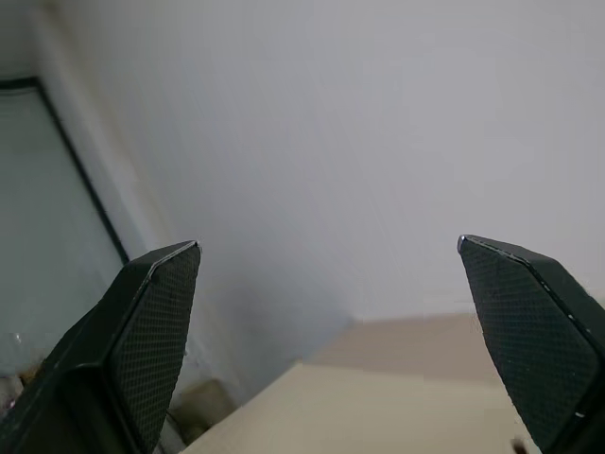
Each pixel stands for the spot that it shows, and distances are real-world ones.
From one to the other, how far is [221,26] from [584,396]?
0.935 metres

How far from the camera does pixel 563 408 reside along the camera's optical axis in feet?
0.210

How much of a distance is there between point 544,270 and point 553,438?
3.0 cm

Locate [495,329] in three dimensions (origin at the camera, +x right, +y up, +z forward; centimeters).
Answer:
(4.6, -2.4, 8.7)

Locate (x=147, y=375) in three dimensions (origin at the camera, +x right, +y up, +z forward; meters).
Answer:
(-0.027, -0.027, 0.067)

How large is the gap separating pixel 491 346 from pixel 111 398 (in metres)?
0.082

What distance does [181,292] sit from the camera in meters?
0.086

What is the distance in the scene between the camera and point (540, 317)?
0.229 ft

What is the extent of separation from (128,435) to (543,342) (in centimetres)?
7.6

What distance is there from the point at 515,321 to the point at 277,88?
796 mm

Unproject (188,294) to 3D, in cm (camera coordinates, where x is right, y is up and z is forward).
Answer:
(-2.6, -1.7, 9.1)

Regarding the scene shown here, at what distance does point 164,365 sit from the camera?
0.074m

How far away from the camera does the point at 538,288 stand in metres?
0.070

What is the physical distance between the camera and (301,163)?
2.752ft

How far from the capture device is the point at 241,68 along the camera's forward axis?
2.781 ft

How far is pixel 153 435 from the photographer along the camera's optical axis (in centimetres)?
6.9

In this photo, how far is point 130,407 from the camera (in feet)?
0.202
